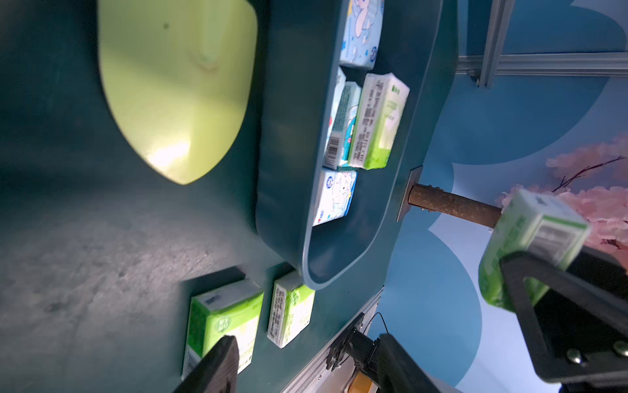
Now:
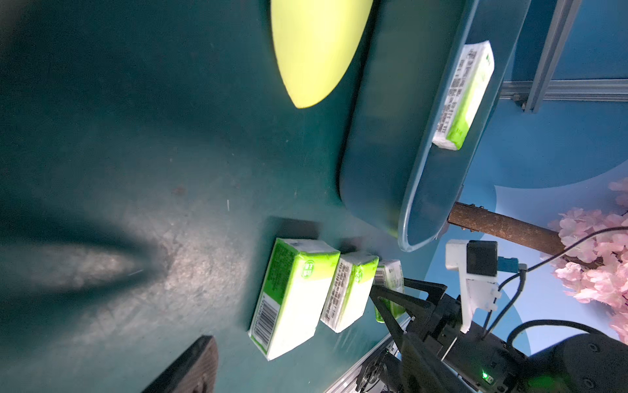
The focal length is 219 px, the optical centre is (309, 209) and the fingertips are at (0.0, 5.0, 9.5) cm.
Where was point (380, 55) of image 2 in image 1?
[271, 115]
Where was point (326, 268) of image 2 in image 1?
[247, 312]
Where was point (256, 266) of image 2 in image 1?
[175, 325]
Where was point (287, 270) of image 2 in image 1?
[202, 329]
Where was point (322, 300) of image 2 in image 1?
[251, 336]
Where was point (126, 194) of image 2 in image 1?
out of view
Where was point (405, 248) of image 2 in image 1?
[315, 286]
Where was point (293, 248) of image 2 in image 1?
[205, 309]
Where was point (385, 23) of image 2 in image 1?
[272, 81]
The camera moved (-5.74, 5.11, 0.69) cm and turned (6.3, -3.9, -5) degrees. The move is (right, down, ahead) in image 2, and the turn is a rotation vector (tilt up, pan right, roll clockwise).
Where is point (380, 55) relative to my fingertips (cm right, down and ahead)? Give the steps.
Match in image 1: (271, 115)
Lens distortion: small
Without the rotation = (271, 115) rotated by (-6.3, 3.9, 5) degrees = (294, 141)
Disparity in x = 294 - 380 = -86 px
Pixels from centre = 294 - 309 = -15 px
Depth = (focal length * move right - pixels from centre * move ahead) / disparity = (219 * (-5.74) - (-15) * 0.69) / (-86) = (-1257.06 - (-10.35)) / (-86) = -1246.71 / (-86) = 14.5 cm
Right of the camera ≈ 4.7 cm
Down from the camera ≈ -9.5 cm
From the fingertips = (right, down, depth) - fingertips = (4.7, -9.5, 14.5) - (0.0, 5.0, 9.5) = (4.7, -14.5, 5.0) cm
Is that point where the fingertips would close? no
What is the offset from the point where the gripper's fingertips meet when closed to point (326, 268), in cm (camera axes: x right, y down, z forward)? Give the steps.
Match in image 1: (247, 312)
Lens distortion: small
Without the rotation = (247, 312) rotated by (-6.3, 3.9, 5) degrees = (250, 335)
Disparity in x = 250 - 326 = -76 px
Pixels from centre = 250 - 309 = -59 px
Depth = (focal length * move right - pixels from centre * move ahead) / disparity = (219 * (-5.74) - (-59) * 0.69) / (-76) = (-1257.06 - (-40.71)) / (-76) = -1216.35 / (-76) = 16.0 cm
Right of the camera ≈ 1.2 cm
Down from the camera ≈ 4.0 cm
From the fingertips = (right, down, depth) - fingertips = (1.2, 4.0, 16.0) - (0.0, 5.0, 9.5) = (1.2, -1.0, 6.5) cm
Is that point where the fingertips would close? no
